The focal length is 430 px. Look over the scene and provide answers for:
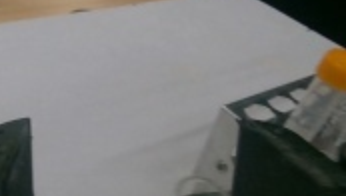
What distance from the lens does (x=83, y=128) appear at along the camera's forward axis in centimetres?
32.7

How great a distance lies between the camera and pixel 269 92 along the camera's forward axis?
0.296 metres

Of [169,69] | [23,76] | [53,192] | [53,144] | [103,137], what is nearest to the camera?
[53,192]

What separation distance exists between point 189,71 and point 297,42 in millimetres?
181

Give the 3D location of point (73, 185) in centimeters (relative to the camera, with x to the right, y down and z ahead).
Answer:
(-6.6, 5.7, 27.7)

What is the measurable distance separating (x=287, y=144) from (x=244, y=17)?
51.6 centimetres

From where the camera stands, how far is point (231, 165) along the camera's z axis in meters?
0.271

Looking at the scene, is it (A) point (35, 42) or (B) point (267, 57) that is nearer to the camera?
(A) point (35, 42)

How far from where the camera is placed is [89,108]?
350 millimetres

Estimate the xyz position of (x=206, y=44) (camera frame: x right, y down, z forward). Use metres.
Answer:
(0.035, -0.057, 0.501)

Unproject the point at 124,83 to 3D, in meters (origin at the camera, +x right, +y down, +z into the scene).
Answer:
(-0.044, -0.013, 0.396)

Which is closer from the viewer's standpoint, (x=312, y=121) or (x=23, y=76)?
(x=312, y=121)

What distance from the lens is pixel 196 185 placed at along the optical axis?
0.151 metres

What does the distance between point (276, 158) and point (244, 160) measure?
1.4 cm

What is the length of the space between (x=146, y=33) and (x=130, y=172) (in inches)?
8.76

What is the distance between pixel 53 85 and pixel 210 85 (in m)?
0.154

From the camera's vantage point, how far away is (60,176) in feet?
0.920

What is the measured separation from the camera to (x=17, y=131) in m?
0.094

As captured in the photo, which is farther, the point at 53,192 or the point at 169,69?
the point at 169,69

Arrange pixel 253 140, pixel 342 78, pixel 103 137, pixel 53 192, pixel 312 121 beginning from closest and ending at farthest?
1. pixel 253 140
2. pixel 342 78
3. pixel 312 121
4. pixel 53 192
5. pixel 103 137

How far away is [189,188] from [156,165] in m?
0.170

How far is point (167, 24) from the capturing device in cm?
51.7

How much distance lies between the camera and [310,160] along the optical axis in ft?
0.281
